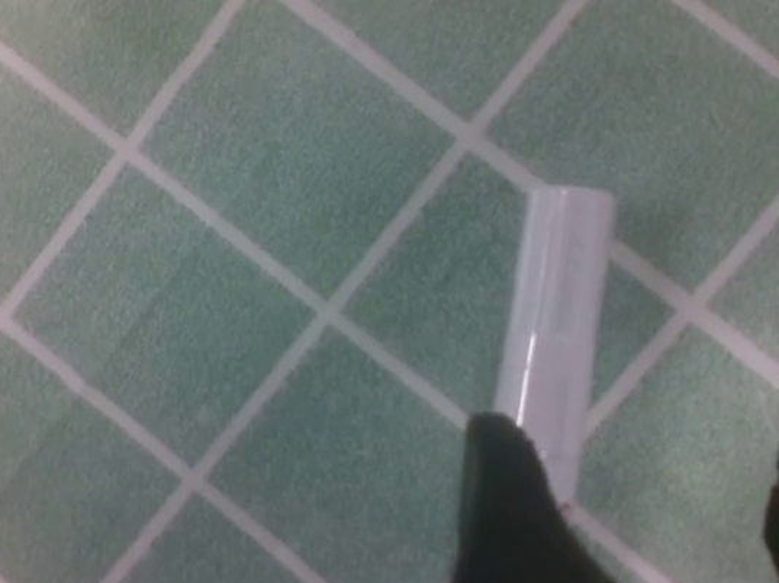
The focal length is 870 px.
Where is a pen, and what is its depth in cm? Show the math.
Pixel: (559, 302)
Endpoints: (506, 334), (595, 348)
Apparent size = sqrt((595 - 506)^2 + (348 - 334)^2) = 90 px
Real size ≈ 1.5 cm
Depth = focal length * real size / apparent size = 870 * 1.5 / 90 = 14.5 cm
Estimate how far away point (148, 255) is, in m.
0.167
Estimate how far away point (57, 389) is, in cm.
16.9
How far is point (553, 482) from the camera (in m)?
0.152
